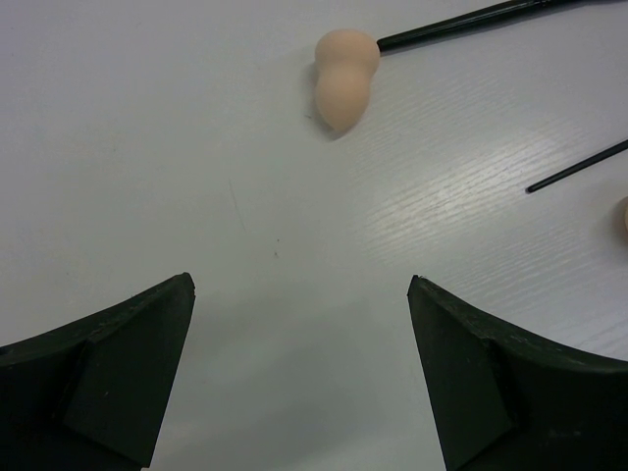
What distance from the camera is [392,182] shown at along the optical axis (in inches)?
9.78

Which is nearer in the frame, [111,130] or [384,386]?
[384,386]

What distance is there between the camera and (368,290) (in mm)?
244

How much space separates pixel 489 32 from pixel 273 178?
17.2 centimetres

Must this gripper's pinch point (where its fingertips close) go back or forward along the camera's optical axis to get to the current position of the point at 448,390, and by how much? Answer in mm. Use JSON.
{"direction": "back", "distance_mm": 43}

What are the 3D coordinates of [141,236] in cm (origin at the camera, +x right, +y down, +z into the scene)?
(-11.8, 0.1, 25.6)

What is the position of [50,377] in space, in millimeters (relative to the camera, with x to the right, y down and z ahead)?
(-50, 26, 71)

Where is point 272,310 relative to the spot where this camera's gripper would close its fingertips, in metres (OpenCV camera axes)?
(-0.022, 0.029, 0.098)

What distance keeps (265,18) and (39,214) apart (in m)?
0.206

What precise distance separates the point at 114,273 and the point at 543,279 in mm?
277

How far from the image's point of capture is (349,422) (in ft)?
0.783

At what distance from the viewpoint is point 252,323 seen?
0.247 m

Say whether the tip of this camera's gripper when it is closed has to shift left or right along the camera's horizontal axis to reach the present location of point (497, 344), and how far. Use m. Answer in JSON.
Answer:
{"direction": "right", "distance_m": 0.045}

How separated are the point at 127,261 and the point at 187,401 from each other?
3.95 inches

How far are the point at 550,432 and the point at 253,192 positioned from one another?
217 millimetres

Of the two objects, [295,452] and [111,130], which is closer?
[295,452]

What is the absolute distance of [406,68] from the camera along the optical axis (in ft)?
0.832

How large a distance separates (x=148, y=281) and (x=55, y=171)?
0.338ft

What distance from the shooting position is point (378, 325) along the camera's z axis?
242 millimetres

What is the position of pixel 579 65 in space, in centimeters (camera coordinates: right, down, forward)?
(16.9, -11.0, 24.6)

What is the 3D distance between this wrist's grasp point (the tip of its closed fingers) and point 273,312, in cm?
10.5

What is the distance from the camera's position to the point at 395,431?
0.236 meters

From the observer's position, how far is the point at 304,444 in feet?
0.786

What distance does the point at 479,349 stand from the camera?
86 millimetres

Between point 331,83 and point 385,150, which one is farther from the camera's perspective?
point 385,150
